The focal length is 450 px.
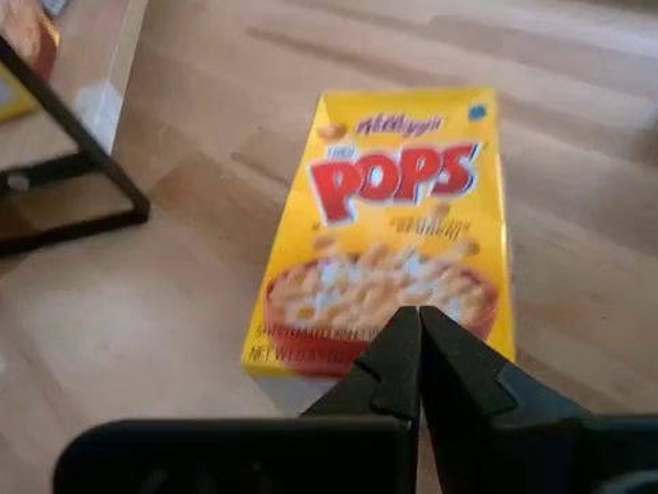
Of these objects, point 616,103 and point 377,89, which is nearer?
point 616,103

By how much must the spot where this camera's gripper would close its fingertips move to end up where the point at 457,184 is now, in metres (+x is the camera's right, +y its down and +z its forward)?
(0.021, -0.041, 0.043)

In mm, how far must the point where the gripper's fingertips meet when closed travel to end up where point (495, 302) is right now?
30

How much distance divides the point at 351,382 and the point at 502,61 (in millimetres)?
228

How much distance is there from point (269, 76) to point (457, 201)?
0.178 meters

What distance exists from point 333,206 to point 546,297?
3.28 inches

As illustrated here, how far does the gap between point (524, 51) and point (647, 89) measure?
0.068 metres

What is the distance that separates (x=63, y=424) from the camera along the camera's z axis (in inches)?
6.81

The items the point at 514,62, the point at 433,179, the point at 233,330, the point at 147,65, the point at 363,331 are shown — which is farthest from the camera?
the point at 147,65

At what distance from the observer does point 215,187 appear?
229mm

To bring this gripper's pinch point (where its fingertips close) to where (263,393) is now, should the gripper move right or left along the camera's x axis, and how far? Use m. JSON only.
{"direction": "left", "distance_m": 0.046}

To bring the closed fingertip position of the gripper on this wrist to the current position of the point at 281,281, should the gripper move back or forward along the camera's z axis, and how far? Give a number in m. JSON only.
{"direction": "forward", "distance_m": 0.040}

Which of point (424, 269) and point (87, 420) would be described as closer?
point (424, 269)

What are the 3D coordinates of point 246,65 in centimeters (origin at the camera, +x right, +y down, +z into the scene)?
(-5.2, -11.6, 29.1)

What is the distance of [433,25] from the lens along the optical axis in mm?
270

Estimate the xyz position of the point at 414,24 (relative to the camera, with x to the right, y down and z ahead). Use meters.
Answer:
(0.054, -0.141, 0.276)

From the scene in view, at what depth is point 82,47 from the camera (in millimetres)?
247

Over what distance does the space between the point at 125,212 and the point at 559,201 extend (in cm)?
20.1

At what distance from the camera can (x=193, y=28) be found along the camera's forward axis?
33.8 cm

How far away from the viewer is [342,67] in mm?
266

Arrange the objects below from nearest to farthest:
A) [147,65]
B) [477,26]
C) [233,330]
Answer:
[233,330]
[477,26]
[147,65]

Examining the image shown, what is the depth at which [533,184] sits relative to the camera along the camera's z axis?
0.599ft

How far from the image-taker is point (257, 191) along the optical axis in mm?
221

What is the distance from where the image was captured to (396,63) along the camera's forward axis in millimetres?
256

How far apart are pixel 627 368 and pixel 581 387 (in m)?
0.016

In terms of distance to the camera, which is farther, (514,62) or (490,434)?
(514,62)

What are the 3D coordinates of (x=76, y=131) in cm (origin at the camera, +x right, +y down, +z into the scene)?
(-9.9, -4.6, 18.7)
